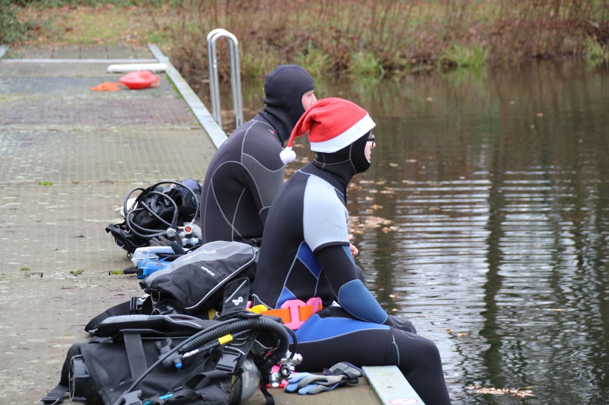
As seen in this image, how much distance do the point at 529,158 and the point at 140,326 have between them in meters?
15.6

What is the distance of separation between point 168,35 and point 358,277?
107 feet

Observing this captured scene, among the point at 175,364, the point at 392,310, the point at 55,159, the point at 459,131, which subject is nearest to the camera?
the point at 175,364

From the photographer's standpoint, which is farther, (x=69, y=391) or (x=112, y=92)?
(x=112, y=92)

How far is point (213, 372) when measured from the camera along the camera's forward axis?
20.4ft

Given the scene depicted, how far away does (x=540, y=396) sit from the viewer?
30.4 feet

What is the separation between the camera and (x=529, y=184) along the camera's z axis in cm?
1897

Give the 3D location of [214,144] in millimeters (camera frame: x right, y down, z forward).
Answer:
(-938, -614, 17787)

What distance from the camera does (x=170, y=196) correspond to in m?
11.6

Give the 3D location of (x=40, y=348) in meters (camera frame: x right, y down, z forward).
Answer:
(-1.27, 0.70, 8.18)

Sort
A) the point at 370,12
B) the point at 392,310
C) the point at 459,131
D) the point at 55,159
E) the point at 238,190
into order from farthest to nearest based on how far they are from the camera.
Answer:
the point at 370,12, the point at 459,131, the point at 55,159, the point at 392,310, the point at 238,190

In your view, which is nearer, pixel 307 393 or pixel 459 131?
pixel 307 393

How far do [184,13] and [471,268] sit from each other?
93.2 ft

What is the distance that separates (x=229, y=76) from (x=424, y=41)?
6.18m

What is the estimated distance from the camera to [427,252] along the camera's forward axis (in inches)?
566

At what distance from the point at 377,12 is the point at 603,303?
29.4m

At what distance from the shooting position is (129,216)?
36.3 ft

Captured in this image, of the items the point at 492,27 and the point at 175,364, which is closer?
the point at 175,364

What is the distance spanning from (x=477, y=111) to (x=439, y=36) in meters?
13.4

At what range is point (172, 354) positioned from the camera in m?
6.20

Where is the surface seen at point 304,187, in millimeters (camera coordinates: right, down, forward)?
(1, -66, 7421)

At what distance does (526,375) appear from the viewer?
9.85 meters

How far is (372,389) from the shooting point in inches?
276
